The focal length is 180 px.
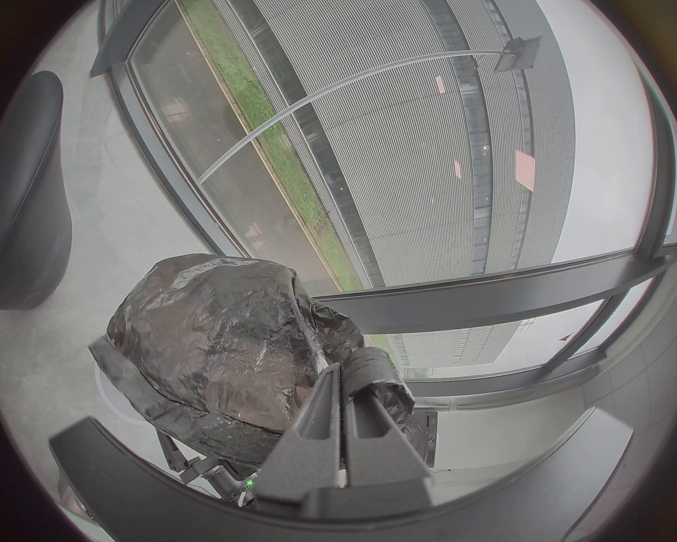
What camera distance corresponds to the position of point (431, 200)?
492mm

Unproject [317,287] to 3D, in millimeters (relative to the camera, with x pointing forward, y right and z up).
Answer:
(830, -93, -71)

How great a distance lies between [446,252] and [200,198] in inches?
37.07

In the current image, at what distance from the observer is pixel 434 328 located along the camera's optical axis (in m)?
0.588

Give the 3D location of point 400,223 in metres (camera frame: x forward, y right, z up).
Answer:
(0.559, 0.197, 0.154)

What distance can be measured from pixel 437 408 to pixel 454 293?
6.144 ft

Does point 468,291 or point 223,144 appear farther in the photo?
point 468,291

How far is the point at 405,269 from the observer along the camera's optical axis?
0.667 metres

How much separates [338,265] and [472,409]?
226.1cm

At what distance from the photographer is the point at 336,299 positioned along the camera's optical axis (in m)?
0.819

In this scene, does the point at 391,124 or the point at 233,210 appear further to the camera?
the point at 233,210

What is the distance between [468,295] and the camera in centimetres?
57.5

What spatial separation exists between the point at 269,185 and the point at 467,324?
2.637 feet

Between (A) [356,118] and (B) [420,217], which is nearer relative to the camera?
(A) [356,118]

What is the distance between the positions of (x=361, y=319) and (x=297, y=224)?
428 mm

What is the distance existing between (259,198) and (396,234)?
47.1 centimetres

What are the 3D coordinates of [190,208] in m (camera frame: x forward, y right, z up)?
(0.543, -0.544, 0.236)

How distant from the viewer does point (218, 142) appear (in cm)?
42.3

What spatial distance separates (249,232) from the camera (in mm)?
672

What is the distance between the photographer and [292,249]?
2.280 feet

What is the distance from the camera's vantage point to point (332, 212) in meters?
0.584
